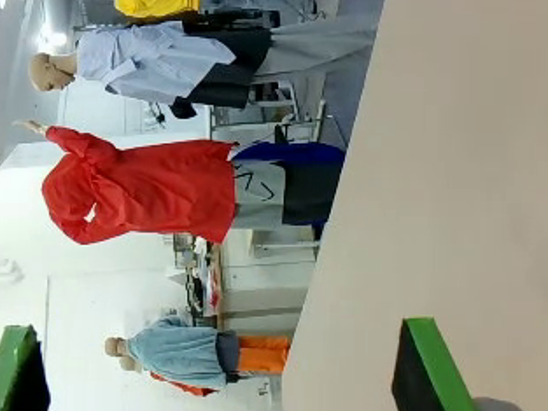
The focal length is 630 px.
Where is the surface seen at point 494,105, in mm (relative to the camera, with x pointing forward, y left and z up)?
(351, -129, 57)

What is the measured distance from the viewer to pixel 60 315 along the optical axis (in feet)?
16.272

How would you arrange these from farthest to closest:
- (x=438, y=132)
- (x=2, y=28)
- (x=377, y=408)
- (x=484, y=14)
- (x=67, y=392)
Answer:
(x=67, y=392) > (x=2, y=28) > (x=377, y=408) > (x=438, y=132) > (x=484, y=14)

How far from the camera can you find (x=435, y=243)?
46.2cm

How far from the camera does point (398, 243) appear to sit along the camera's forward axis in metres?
0.539

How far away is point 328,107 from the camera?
4306mm

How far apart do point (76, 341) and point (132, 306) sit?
1.975 ft

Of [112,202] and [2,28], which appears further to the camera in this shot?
[2,28]

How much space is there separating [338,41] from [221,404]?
3.636 metres

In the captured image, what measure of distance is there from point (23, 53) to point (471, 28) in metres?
4.693

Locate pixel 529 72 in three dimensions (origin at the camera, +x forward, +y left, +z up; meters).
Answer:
(0.309, -0.135, 0.068)

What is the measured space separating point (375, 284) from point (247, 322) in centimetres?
437.8

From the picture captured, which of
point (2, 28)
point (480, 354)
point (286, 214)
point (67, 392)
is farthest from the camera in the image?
point (67, 392)

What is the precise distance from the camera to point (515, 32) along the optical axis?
0.316 metres

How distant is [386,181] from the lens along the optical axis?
56.6cm

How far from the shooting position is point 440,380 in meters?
0.116

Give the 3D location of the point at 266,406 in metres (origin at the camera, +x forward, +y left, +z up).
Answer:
(5.075, 0.043, -1.664)

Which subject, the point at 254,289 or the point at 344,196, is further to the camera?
the point at 254,289

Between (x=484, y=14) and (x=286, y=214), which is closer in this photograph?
(x=484, y=14)

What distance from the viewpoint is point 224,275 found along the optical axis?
15.425ft

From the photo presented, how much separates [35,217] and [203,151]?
2628 millimetres

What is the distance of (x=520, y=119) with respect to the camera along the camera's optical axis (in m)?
0.323

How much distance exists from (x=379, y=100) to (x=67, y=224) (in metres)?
2.409
